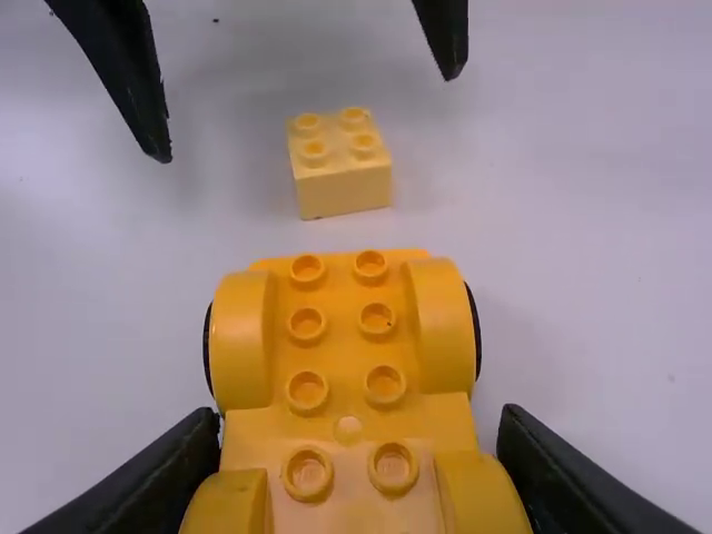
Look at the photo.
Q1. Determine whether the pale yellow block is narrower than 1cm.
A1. no

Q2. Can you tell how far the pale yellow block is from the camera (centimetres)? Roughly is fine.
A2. Approximately 15cm.

